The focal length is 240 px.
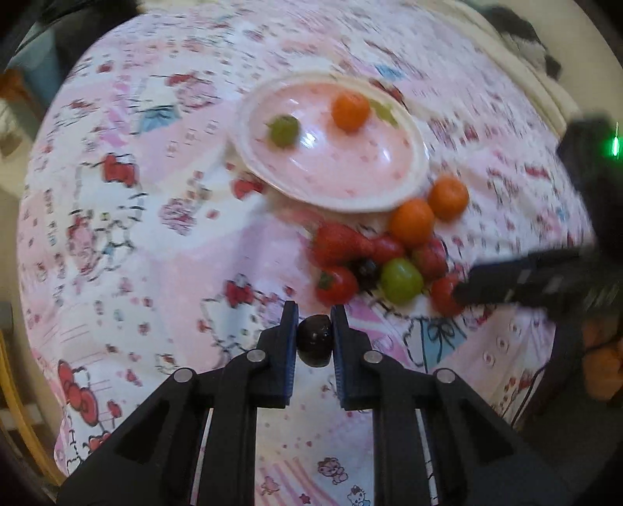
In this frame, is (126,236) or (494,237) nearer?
(126,236)

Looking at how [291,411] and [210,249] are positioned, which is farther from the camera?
[210,249]

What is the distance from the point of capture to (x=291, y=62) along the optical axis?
25.0 cm

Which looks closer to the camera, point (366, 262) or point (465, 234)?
point (366, 262)

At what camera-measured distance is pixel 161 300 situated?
14.0 cm

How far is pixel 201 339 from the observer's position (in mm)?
142

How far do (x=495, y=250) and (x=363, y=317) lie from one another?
169mm

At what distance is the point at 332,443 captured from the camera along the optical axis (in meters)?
0.112

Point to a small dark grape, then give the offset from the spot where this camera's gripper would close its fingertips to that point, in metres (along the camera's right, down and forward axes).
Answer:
(315, 341), offset (0.001, 0.005, -0.030)

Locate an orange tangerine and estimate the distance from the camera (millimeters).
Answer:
(350, 111), 214 millimeters

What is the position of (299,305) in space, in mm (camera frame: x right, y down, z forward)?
(-9, 40, 169)

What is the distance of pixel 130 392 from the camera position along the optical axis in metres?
0.114

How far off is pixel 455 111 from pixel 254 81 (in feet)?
0.937

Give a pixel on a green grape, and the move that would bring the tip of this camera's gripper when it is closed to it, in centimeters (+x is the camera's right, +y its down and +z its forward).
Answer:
(284, 130), offset (-2.6, -14.4, 6.9)

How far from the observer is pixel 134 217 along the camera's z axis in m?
0.168

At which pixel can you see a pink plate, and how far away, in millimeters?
(412, 155), 223 millimeters

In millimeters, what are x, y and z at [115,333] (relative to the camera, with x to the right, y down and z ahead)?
(-143, 60, 121)

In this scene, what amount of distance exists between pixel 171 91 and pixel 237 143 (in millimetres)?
144

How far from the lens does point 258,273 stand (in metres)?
0.170

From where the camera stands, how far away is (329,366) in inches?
5.92

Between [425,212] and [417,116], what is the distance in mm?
172
